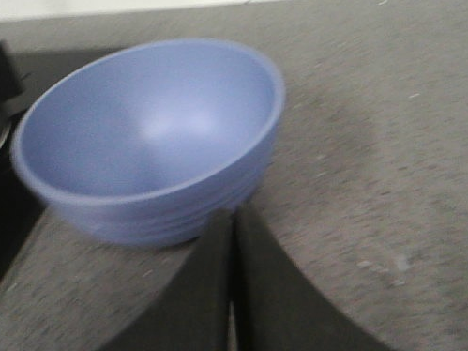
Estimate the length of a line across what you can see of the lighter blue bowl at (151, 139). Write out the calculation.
Real size: about 14.7 cm
Edges: (56, 211), (265, 56)
Apparent size = sqrt((265 - 56)^2 + (211 - 56)^2) = 260 px
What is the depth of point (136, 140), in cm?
32.8
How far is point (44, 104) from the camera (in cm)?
27.9
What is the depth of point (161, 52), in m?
0.32
